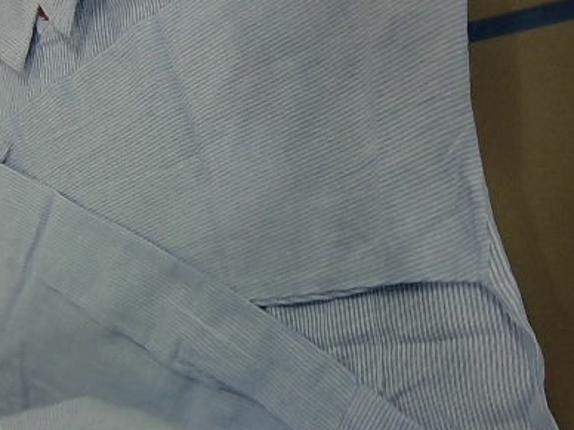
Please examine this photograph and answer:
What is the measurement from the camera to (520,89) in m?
0.325

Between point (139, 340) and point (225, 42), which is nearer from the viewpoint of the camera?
point (225, 42)

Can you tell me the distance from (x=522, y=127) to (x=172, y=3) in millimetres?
213

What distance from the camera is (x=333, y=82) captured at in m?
0.362

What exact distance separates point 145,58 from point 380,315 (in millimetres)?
209

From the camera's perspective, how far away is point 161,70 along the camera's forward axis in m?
0.411

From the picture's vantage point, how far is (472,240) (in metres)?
0.333

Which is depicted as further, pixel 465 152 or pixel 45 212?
pixel 45 212

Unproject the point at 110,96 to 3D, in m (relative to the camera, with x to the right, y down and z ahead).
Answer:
(-0.113, -0.076, 0.431)

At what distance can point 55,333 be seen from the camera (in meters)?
0.462

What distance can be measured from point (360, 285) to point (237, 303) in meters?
0.077

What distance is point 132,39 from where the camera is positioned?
42.0cm

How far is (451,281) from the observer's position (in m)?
0.338

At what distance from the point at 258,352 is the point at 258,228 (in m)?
0.071

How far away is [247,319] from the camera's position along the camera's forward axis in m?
0.391

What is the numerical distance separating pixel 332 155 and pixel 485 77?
85 mm

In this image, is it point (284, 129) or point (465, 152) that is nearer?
point (465, 152)

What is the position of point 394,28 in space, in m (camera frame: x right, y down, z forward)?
(0.053, -0.093, 0.346)

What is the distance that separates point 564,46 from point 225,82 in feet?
0.580

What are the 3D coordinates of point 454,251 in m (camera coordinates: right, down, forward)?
(0.081, 0.018, 0.336)

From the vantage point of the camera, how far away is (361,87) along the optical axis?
355mm

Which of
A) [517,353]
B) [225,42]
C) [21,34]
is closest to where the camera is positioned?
[517,353]

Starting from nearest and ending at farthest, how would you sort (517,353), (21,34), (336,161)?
(517,353) < (336,161) < (21,34)
